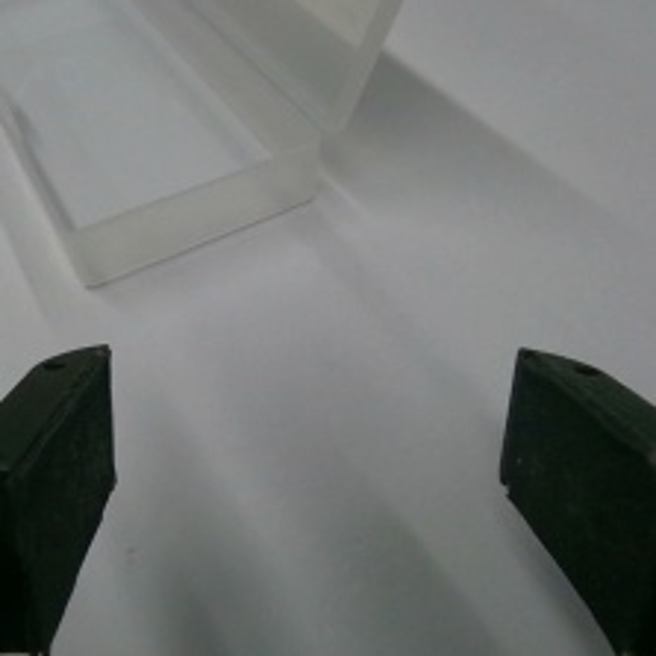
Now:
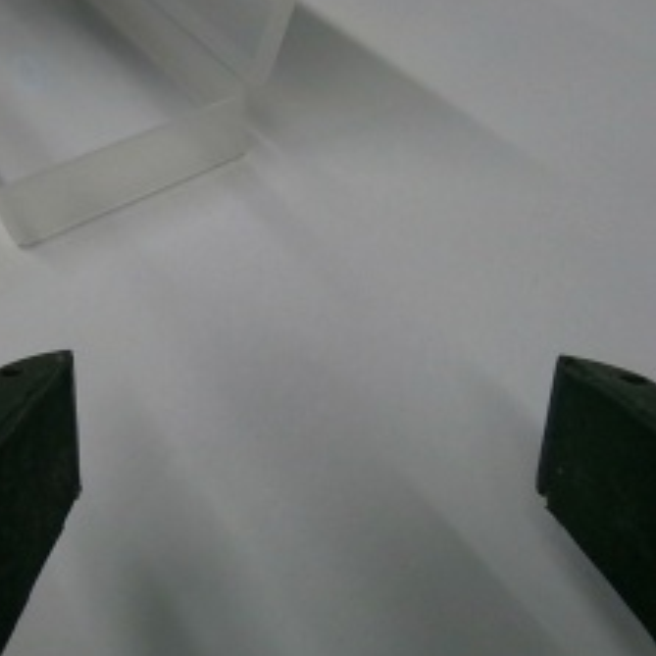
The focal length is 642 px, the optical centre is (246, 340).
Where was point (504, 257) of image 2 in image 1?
[588, 324]
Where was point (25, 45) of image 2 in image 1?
[94, 79]
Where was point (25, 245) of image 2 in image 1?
[91, 286]
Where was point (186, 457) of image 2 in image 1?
[254, 525]
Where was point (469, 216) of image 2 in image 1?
[550, 278]
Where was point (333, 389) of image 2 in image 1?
[408, 460]
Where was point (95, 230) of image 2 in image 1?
[162, 275]
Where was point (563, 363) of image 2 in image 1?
on the gripper
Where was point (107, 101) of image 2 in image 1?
[175, 139]
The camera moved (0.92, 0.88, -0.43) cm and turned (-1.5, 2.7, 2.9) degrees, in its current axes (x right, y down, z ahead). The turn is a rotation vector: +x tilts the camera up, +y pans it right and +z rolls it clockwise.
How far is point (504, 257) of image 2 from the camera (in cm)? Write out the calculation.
Same point in image 1: (588, 324)
Lens distortion: small
Without the rotation = (588, 324) rotated by (1.5, -2.7, -2.9) degrees = (549, 292)
Shift in x = 549 − 504 = 45 px
Pixels from centre = 549 − 246 = 303 px
Depth = (focal length × move right − pixels from centre × move ahead) ÷ shift = (642 × 0.92 − 303 × (-0.43)) ÷ 45 = (590.64 − (-130.29)) ÷ 45 = 720.93 ÷ 45 = 16.0 cm
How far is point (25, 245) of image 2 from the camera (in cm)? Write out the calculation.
Same point in image 1: (91, 286)
Lens distortion: small
Without the rotation = (91, 286) rotated by (1.5, -2.7, -2.9) degrees = (55, 277)
Shift in y = 277 − 245 = 32 px
Pixels from centre = 277 − 340 = -63 px
Depth = (focal length × move down − pixels from centre × move ahead) ÷ shift = (642 × 0.88 − (-63) × (-0.43)) ÷ 32 = (564.96 − 27.09) ÷ 32 = 537.87 ÷ 32 = 16.8 cm
